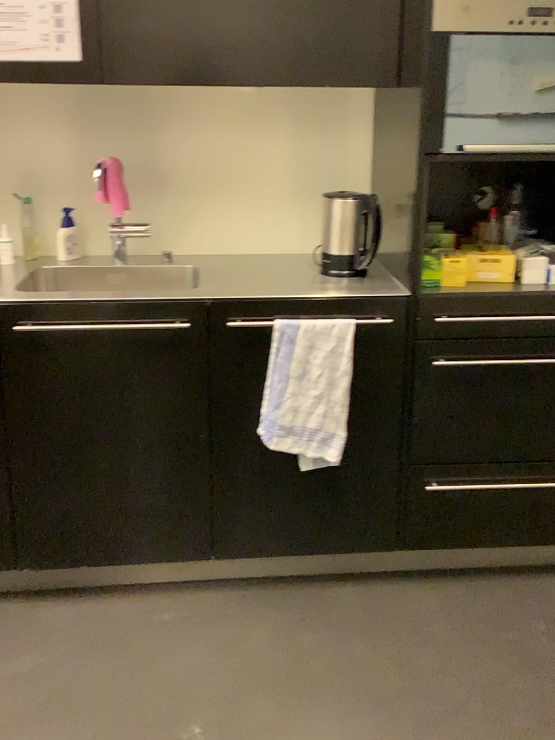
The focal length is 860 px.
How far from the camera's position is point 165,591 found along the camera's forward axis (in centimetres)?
256

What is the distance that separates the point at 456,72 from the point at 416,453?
106 centimetres

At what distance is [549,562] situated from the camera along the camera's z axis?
2689mm

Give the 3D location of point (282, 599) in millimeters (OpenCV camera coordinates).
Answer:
(15, 669, 2543)

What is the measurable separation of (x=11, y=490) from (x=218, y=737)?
0.88m

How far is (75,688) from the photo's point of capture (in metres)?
2.16

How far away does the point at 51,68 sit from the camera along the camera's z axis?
2307 millimetres

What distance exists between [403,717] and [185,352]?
41.7 inches

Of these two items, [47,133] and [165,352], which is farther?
[47,133]

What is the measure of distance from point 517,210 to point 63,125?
1.48 metres

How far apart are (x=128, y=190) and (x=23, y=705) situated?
154cm

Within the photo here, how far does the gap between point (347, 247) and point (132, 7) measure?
0.88m

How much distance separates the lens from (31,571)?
2505mm

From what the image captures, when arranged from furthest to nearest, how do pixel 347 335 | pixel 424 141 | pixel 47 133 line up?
pixel 47 133 → pixel 347 335 → pixel 424 141

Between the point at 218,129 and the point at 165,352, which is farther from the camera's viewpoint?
the point at 218,129

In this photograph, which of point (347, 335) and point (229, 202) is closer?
point (347, 335)

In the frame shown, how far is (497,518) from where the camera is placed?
2.61m

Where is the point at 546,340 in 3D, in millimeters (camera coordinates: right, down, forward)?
(762, -84, 2426)

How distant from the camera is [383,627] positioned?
241cm

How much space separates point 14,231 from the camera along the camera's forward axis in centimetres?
277

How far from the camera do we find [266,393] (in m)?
2.36

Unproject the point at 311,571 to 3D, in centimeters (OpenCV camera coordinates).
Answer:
(10, 60, 260)

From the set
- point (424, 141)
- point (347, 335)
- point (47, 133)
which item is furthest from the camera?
point (47, 133)
